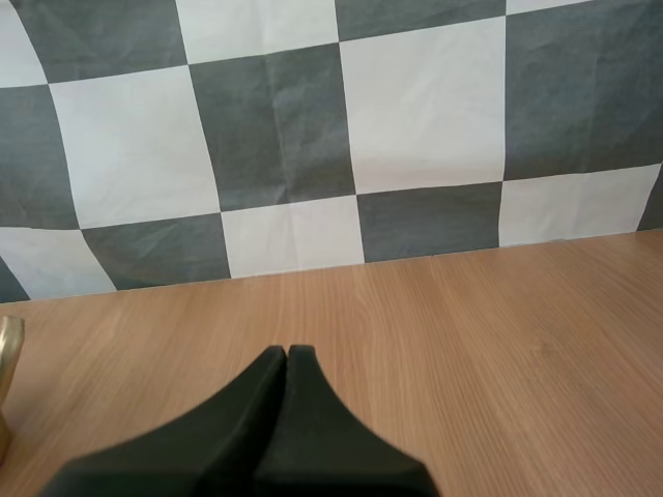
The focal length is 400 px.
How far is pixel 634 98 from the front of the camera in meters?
0.38

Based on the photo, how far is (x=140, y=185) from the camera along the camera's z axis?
1.455 feet

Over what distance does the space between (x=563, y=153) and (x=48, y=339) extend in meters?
0.55

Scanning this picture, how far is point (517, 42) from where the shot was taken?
0.37 meters

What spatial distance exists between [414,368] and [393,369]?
17mm

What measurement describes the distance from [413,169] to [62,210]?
396mm

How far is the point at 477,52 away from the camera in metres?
0.38

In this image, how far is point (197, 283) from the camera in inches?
18.15

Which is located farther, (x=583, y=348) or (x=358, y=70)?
(x=358, y=70)

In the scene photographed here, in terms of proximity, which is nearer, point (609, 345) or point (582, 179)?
point (609, 345)

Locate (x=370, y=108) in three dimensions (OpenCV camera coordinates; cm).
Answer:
(3.7, -14.7, 40.8)

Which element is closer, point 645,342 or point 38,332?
point 645,342

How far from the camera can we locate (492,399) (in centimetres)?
27.7

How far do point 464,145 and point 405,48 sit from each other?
0.11 m

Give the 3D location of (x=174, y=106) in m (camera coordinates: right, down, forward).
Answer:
(-0.167, -0.153, 0.417)

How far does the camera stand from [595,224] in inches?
17.51

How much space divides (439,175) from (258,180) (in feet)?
0.65

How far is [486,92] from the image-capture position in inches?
15.43

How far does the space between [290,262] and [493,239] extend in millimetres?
233

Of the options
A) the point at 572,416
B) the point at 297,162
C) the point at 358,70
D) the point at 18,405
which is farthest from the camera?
the point at 297,162

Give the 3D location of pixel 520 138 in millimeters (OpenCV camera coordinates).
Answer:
(189, -116, 405)

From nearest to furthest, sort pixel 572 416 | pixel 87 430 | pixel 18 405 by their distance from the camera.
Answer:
pixel 572 416 → pixel 87 430 → pixel 18 405

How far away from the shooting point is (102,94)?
1.358 ft
